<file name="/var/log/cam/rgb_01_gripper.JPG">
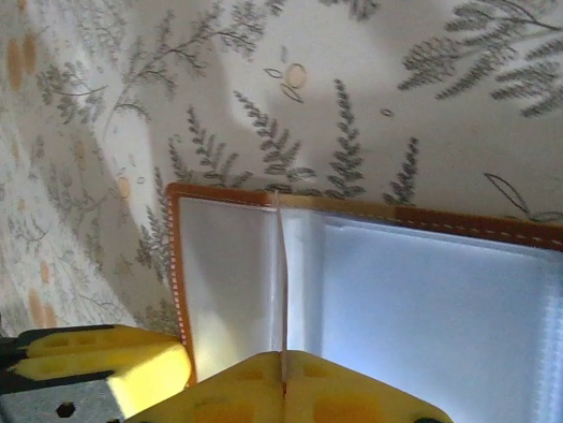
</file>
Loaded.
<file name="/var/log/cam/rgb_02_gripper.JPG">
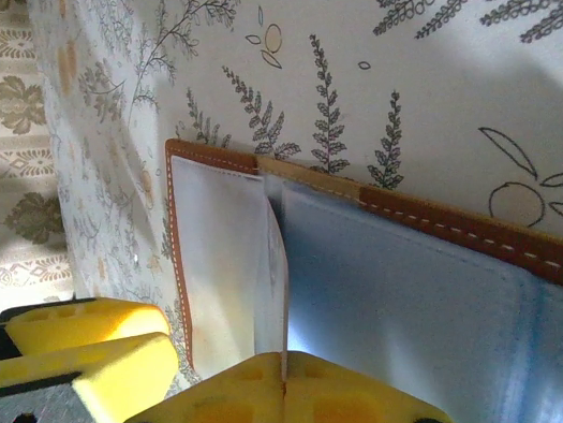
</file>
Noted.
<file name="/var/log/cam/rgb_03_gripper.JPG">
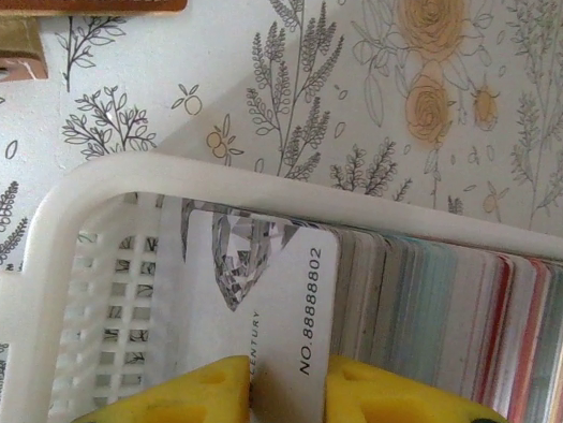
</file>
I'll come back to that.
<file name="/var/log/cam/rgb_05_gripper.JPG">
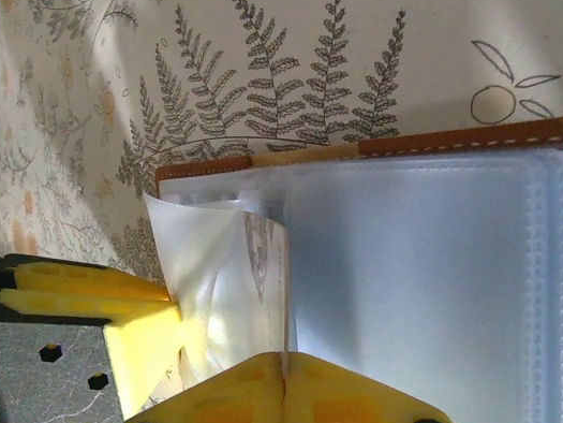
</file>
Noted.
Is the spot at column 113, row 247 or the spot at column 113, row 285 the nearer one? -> the spot at column 113, row 285
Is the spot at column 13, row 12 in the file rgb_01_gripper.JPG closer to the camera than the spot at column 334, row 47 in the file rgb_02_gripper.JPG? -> nope
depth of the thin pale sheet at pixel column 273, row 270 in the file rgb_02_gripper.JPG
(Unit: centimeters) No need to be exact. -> approx. 12 cm
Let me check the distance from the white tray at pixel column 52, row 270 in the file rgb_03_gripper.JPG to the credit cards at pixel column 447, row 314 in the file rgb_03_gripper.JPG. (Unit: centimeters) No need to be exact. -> approx. 10 cm
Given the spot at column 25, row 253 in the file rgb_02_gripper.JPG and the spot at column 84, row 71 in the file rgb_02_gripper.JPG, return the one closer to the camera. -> the spot at column 84, row 71 in the file rgb_02_gripper.JPG
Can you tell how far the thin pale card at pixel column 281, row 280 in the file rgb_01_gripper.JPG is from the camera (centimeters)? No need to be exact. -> approx. 14 cm
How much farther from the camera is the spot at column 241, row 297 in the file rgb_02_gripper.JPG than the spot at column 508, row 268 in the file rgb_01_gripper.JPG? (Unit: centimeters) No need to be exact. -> 5 cm
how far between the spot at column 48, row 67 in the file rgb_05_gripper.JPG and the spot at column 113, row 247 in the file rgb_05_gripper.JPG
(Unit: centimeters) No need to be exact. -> approx. 13 cm
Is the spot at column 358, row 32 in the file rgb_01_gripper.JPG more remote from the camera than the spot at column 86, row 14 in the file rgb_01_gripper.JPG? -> nope
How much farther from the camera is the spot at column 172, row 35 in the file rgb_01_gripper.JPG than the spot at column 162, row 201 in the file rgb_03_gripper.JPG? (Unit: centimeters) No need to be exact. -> 4 cm
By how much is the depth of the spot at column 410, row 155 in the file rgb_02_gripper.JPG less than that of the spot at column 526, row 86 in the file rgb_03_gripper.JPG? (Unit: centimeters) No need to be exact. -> 13 cm
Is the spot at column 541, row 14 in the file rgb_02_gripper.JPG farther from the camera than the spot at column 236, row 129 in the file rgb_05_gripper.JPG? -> nope
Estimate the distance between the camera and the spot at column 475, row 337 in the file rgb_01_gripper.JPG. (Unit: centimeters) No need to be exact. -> approx. 9 cm
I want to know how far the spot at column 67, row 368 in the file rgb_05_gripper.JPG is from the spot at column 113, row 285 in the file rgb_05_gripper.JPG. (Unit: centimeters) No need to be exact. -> approx. 5 cm
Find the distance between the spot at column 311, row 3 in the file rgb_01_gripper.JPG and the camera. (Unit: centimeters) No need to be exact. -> approx. 12 cm
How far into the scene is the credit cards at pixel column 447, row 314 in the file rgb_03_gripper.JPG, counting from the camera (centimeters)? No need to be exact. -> approx. 11 cm
